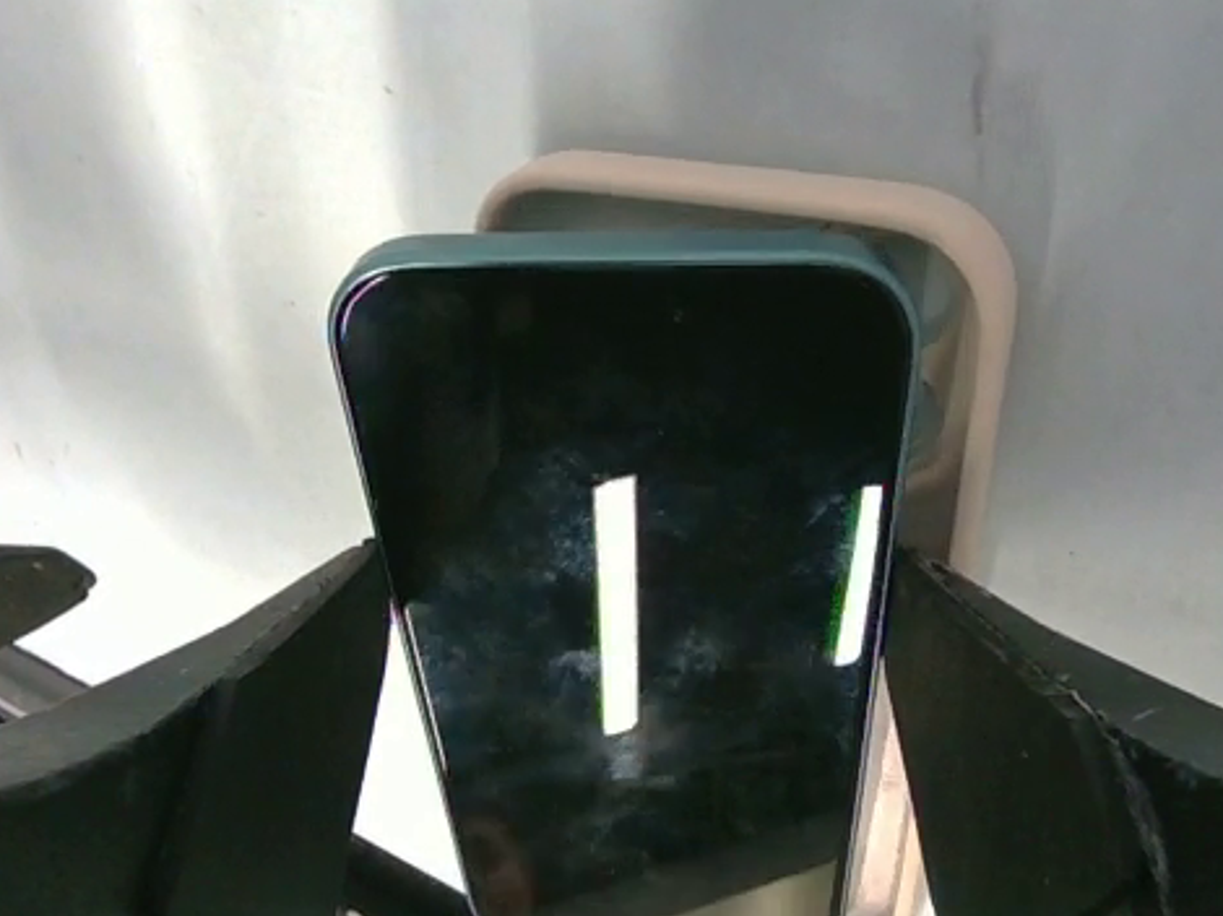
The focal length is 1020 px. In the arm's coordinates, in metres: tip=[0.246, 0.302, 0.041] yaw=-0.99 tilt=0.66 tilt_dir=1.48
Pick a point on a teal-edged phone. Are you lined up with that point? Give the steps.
Teal-edged phone: at (620, 607)
Where the gripper would land if lowered vertically: (635, 568)
Error right in the image: about 0.001 m
Error up in the image: about -0.002 m
Image right, in the arm's axes = (cos(yaw), sin(yaw)) = (cos(-0.99), sin(-0.99)) = (0.549, -0.836)
Image up, in the arm's axes = (-sin(yaw), cos(yaw)) = (0.836, 0.549)
Move = error right * image right + error up * image up = 0.001 * (0.549, -0.836) + (-0.002) * (0.836, 0.549) = (-0.001, -0.002) m
Goal = tip + move = (0.246, 0.302) + (-0.001, -0.002) = (0.245, 0.300) m
Length of the move = sqrt((-0.001)^2 + (-0.002)^2) = 0.002 m
Lined up (within 0.02 m)? 0.002 < 0.02, so yes
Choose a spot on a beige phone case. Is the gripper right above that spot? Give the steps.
Beige phone case: at (971, 344)
Where the gripper would land if lowered vertically: (635, 568)
Error right in the image: about 0.037 m
Error up in the image: about 0.034 m
Image right, in the arm's axes = (cos(yaw), sin(yaw)) = (cos(-0.99), sin(-0.99)) = (0.549, -0.836)
Image up, in the arm's axes = (-sin(yaw), cos(yaw)) = (0.836, 0.549)
Move = error right * image right + error up * image up = 0.037 * (0.549, -0.836) + 0.034 * (0.836, 0.549) = (0.049, -0.012) m
Goal = tip + move = (0.246, 0.302) + (0.049, -0.012) = (0.295, 0.290) m
Length of the move = sqrt(0.049^2 + (-0.012)^2) = 0.050 m
Lined up (within 0.02 m)? 0.050 >= 0.02, so no
